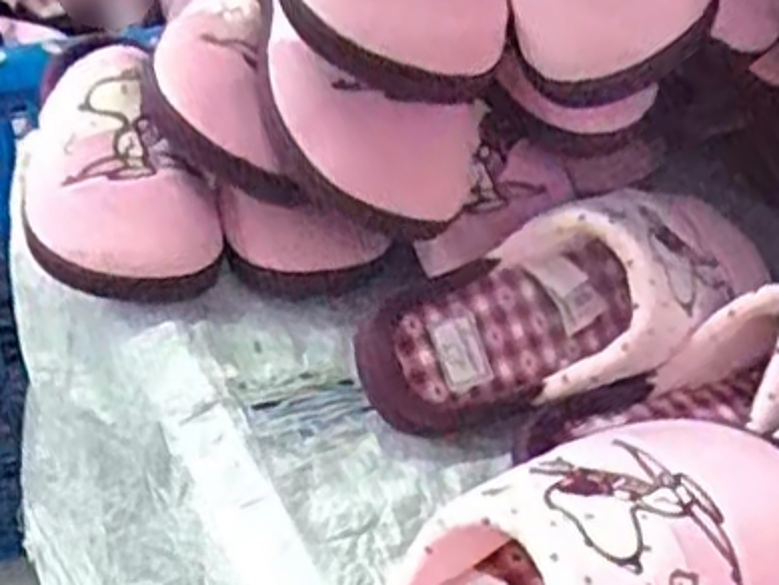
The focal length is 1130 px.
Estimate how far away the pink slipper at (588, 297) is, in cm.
56.4
